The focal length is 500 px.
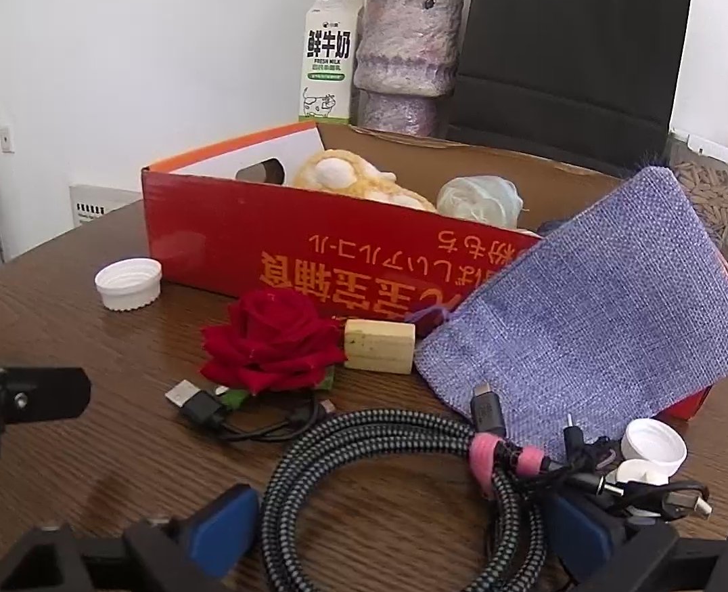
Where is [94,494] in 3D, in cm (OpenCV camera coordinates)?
(-10.3, 6.9, 15.8)

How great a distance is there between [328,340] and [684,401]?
176 millimetres

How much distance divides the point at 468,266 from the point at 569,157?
0.403 meters

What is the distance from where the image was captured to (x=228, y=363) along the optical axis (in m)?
0.203

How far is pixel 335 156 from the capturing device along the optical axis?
1.023 ft

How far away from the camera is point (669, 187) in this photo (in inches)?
6.73

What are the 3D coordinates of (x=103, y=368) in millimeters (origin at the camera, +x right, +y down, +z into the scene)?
(-131, 31, 226)

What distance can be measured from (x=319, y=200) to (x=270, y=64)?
676mm

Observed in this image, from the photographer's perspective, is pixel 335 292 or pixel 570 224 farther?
pixel 335 292

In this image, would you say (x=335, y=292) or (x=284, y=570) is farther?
(x=335, y=292)

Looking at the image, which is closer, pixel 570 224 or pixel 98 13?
pixel 570 224

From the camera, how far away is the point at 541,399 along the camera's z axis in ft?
0.686

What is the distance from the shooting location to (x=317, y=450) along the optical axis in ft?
0.504

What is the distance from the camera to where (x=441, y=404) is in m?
0.218

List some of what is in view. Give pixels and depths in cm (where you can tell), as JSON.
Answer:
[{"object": "purple woven pouch", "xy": [588, 318], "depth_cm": 20.7}, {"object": "coiled braided cable", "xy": [401, 493]}, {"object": "crumpled pale bag", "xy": [482, 198], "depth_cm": 33.3}, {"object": "small pale block", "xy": [379, 345], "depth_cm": 22.9}, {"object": "thin black cable", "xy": [239, 415]}]

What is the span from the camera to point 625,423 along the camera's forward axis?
203 mm

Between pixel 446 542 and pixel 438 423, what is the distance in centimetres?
4.1

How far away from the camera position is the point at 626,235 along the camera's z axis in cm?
18.3
